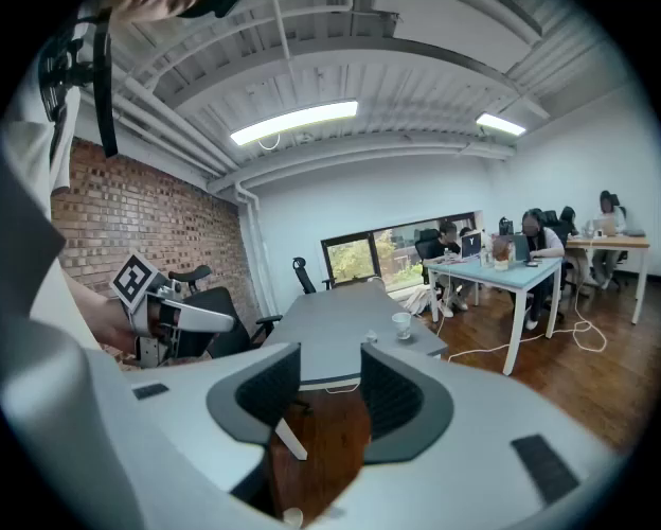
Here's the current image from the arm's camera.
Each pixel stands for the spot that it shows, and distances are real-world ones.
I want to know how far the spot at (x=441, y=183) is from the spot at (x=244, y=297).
The real-world distance between the spot at (x=441, y=183) and the spot at (x=244, y=297) is approximately 13.7 ft.
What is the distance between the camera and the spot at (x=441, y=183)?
The spot at (x=441, y=183) lies at roughly 8.6 ft from the camera.
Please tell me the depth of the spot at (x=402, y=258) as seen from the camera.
The spot at (x=402, y=258) has a depth from the camera of 9.5 ft.
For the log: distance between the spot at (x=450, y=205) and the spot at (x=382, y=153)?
The Euclidean distance from the spot at (x=450, y=205) to the spot at (x=382, y=153) measures 6.0 ft.
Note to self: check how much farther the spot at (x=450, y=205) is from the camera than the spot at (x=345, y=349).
From the camera, the spot at (x=450, y=205) is more distant than the spot at (x=345, y=349) by 6.7 ft.
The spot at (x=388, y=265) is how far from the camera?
The distance between the lens and the spot at (x=388, y=265) is 9.5 ft.
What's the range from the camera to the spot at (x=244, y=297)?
The distance from the camera to the spot at (x=244, y=297) comes out to 7.7 ft.
